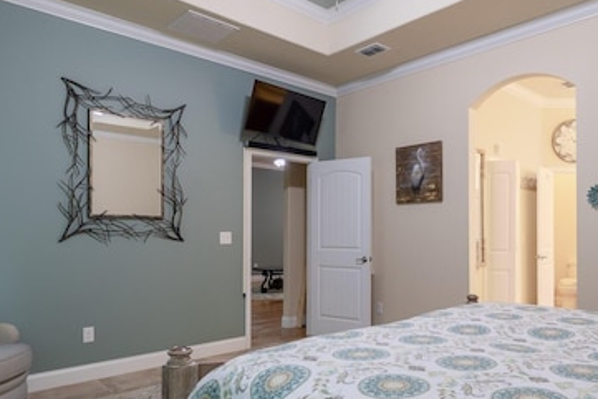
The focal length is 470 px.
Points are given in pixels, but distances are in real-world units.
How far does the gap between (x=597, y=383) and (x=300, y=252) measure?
490cm

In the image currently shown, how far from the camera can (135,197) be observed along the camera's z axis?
4.13 metres

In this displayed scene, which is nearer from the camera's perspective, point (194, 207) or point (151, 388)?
point (151, 388)

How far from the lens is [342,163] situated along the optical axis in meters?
4.93

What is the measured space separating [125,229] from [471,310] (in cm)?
295

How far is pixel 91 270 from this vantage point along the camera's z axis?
12.9 feet

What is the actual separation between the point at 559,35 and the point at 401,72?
5.25 feet

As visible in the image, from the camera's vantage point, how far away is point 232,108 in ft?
15.4

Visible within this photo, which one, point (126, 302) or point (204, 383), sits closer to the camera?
point (204, 383)

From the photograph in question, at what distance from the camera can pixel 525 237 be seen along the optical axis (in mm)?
5450

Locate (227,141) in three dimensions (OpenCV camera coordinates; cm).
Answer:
(-63, -54, 465)

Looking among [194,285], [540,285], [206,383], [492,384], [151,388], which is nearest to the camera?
[492,384]

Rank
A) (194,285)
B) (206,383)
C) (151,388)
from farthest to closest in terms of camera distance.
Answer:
(194,285) → (151,388) → (206,383)

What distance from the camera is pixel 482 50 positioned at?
3.96 meters

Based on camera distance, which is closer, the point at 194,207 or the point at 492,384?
the point at 492,384

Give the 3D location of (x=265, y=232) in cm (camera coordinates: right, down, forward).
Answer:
(-64, 74, 1030)

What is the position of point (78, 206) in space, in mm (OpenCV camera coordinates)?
(-1637, 64, 3903)

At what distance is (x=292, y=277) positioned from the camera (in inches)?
231

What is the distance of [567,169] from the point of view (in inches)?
238

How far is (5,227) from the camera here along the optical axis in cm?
361

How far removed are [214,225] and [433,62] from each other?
2581mm

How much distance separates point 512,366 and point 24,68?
3811 millimetres

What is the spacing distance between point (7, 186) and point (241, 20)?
2.07 m
